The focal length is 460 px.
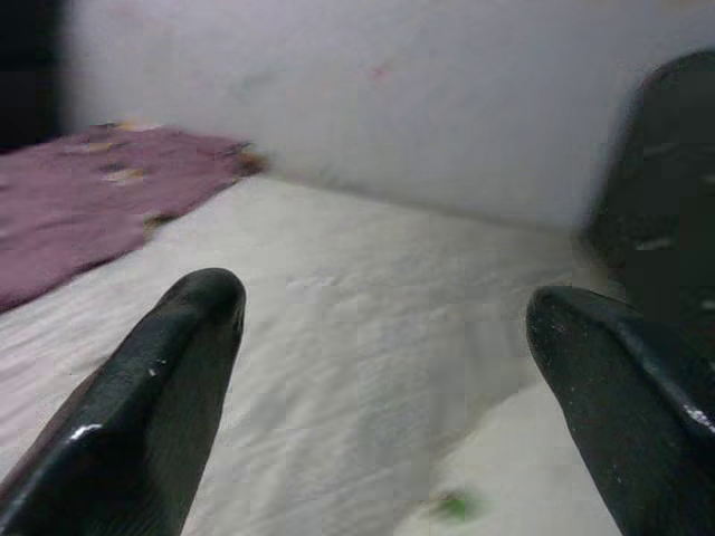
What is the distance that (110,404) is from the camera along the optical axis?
5.7 cm

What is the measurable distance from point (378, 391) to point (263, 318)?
0.835 feet

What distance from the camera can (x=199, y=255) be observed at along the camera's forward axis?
986 mm

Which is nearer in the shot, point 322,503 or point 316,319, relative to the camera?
point 322,503

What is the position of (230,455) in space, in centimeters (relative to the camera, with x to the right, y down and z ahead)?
(-16.5, 23.3, 56.5)

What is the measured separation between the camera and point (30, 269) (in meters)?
0.824

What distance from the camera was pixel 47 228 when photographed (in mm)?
955

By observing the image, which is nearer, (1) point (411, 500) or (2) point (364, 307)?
(1) point (411, 500)

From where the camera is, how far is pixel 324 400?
67.0 cm

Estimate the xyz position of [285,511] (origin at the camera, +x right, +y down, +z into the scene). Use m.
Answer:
(-0.088, 0.275, 0.511)

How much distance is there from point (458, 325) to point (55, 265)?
0.775m

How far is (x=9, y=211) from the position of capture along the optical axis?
998mm

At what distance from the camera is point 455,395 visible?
0.720 metres

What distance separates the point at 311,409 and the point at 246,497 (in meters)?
0.156

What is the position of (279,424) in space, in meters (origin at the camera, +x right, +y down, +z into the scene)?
(-0.113, 0.212, 0.616)

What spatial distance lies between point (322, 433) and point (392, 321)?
306 millimetres

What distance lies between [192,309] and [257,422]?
0.585 m

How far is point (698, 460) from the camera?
5.6 centimetres

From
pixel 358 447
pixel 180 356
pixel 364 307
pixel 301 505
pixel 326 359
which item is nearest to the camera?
pixel 180 356

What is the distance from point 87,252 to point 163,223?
0.214 meters

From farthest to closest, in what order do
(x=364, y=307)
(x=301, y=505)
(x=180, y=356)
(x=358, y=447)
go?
(x=364, y=307), (x=358, y=447), (x=301, y=505), (x=180, y=356)

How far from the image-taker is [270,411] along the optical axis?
63.6 centimetres
